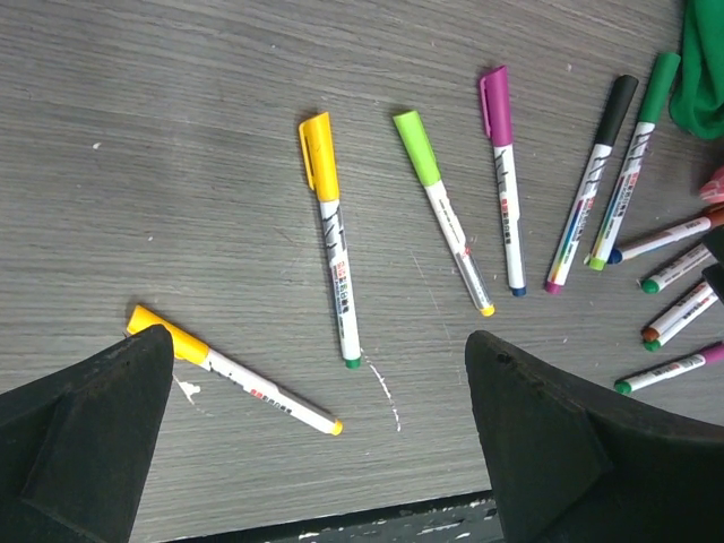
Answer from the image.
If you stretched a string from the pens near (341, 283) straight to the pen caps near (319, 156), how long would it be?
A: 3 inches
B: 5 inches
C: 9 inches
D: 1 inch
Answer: A
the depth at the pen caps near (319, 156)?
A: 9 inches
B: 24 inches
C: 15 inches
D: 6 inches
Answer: A
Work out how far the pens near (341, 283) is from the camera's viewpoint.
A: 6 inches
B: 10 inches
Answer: B
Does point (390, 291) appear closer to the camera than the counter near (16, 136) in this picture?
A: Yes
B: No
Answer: B
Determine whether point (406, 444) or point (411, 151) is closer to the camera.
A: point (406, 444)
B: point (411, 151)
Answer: B
